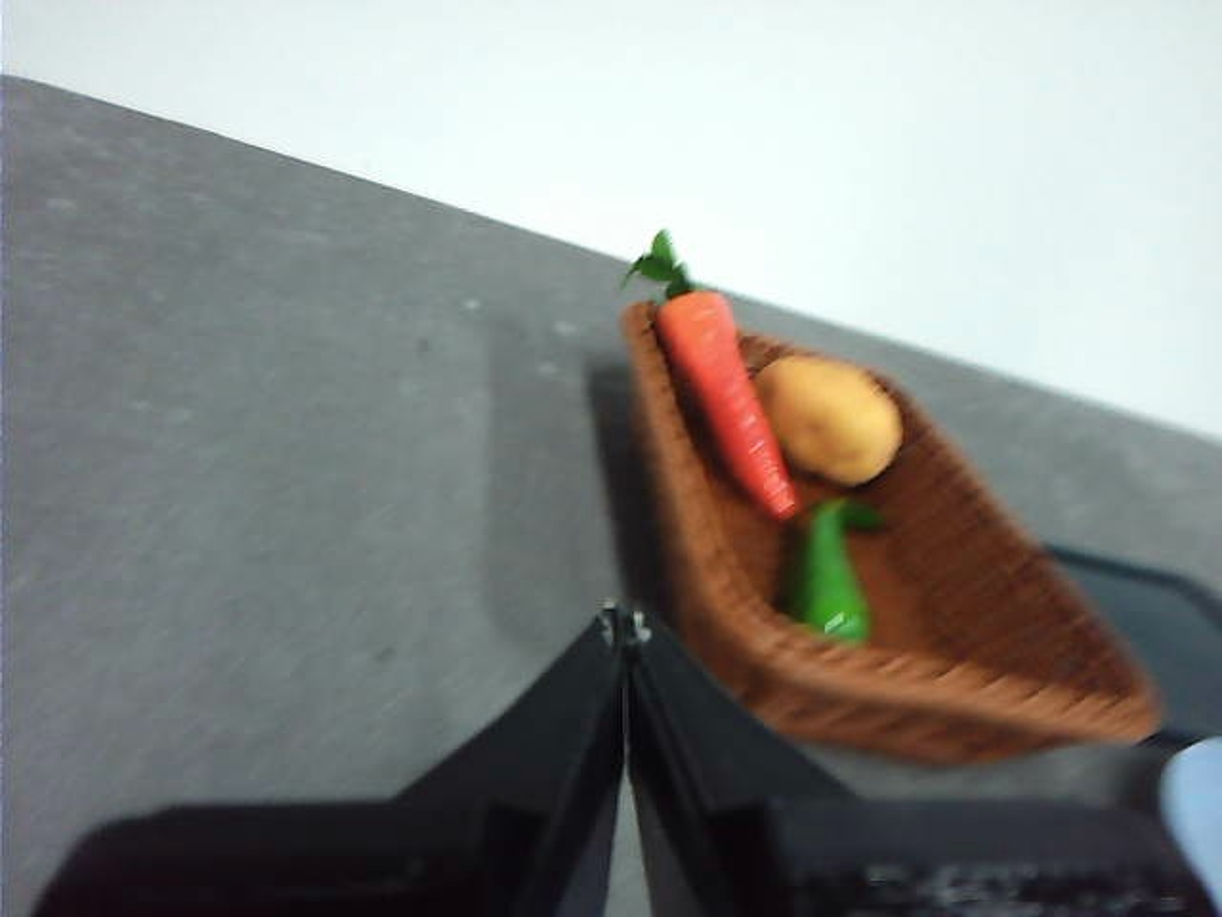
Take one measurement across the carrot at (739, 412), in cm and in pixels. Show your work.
Physical span ≈ 17.3 cm
Endpoints: (654, 241), (791, 515)
Apparent span = sqrt((791 - 654)^2 + (515 - 241)^2) = 306 px
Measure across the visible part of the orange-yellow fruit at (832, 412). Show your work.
Physical span ≈ 7.8 cm
Endpoints: (807, 355), (862, 481)
Apparent span = sqrt((862 - 807)^2 + (481 - 355)^2) = 137 px
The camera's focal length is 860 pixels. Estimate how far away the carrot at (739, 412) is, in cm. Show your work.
Distance = focal length * physical span / apparent span = 860 * 17.3 / 306 = 48.6 cm
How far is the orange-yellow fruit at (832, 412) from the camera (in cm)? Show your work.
Distance = focal length * physical span / apparent span = 860 * 7.8 / 137 = 49.0 cm
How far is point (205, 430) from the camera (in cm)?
36.0
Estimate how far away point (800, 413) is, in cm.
48.0
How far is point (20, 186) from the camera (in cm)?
48.2
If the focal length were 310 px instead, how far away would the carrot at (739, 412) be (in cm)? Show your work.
Distance = focal length * physical span / apparent span = 310 * 17.3 / 306 = 17.5 cm
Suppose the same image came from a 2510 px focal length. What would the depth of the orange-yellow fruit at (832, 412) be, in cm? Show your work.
Distance = focal length * physical span / apparent span = 2510 * 7.8 / 137 = 142.9 cm
